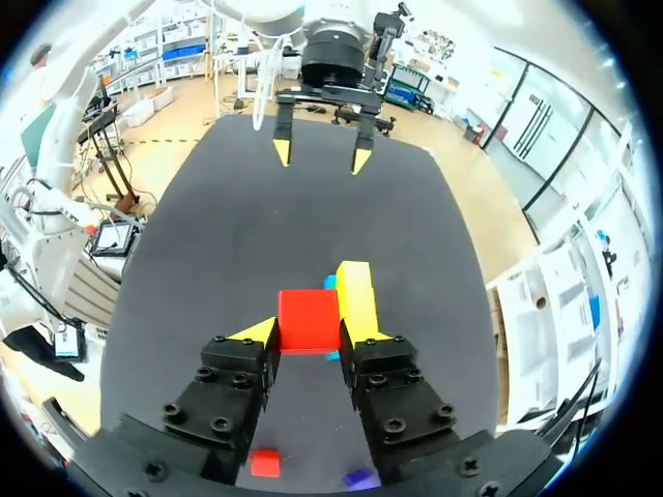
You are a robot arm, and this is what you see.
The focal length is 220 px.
Prompt: Which is the far one, the spot at x=218, y=202 or the spot at x=391, y=352?
Response: the spot at x=218, y=202

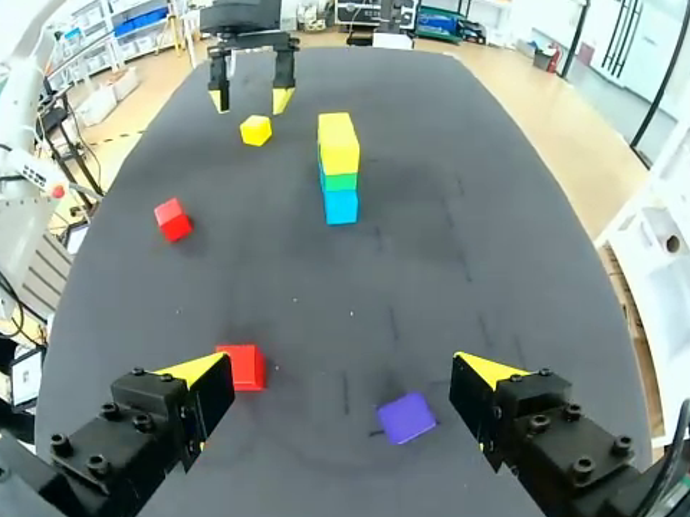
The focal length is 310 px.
Prompt: Which is the far one, the spot at x=584, y=119 or the spot at x=456, y=121?
Response: the spot at x=584, y=119

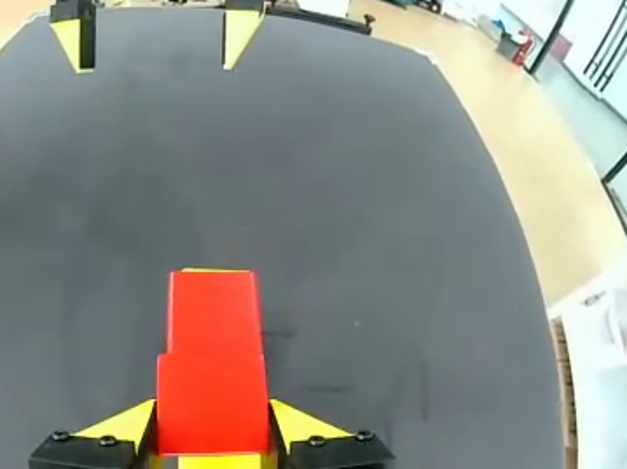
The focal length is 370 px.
Prompt: Which is the far one, the spot at x=435, y=7 or the spot at x=236, y=72?
Response: the spot at x=435, y=7

